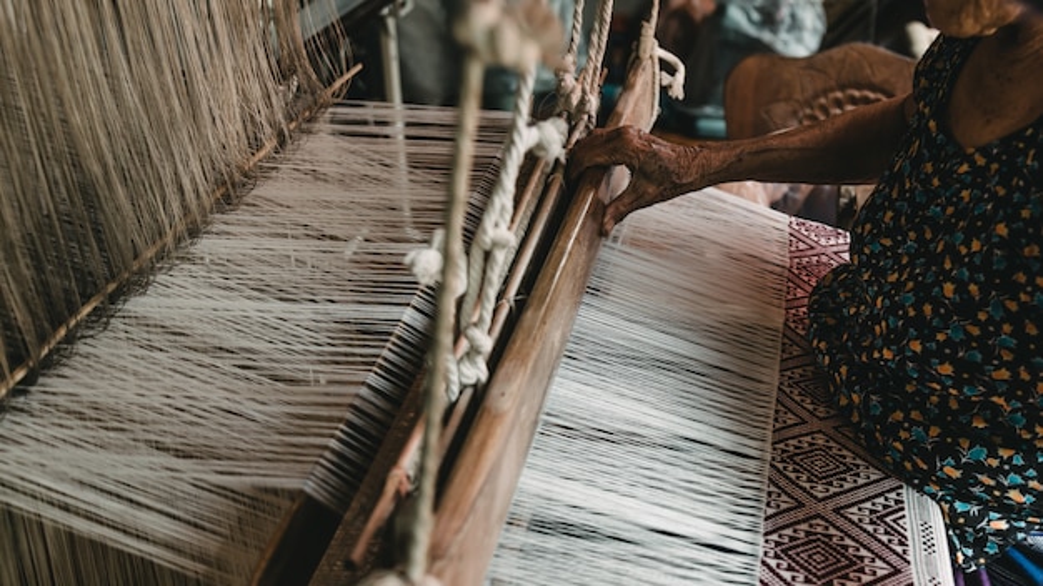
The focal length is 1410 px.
Measured point to point, point (99,14) and the floral patterned dress @ (948,322) are 3.2 ft apart.
In this image, the depth of point (169,300) is roughly 5.0 ft.
The floral patterned dress sits 5.0 ft from the camera.
